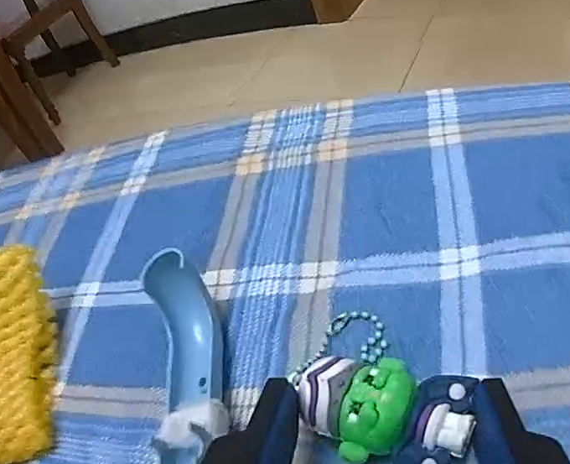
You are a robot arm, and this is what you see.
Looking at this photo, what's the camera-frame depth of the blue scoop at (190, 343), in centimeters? 16.2
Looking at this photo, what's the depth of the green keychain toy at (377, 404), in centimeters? 11.3
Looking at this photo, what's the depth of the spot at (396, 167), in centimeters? 19.6
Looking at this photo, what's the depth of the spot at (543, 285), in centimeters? 13.8
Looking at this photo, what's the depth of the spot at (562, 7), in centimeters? 132.6
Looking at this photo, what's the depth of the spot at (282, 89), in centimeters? 143.8
